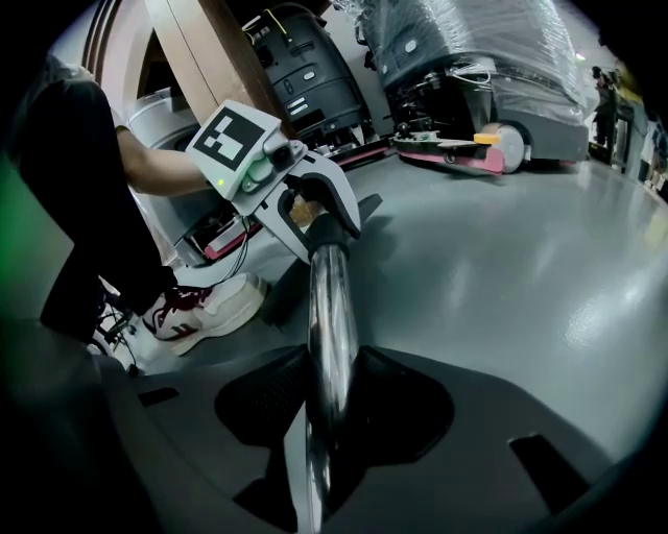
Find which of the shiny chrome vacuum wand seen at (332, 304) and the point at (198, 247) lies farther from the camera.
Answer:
the point at (198, 247)
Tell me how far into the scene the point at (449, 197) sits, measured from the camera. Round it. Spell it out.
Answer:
twenty-eight centimetres
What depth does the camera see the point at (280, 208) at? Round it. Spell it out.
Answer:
sixteen centimetres
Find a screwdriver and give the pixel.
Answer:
can't see any screwdriver
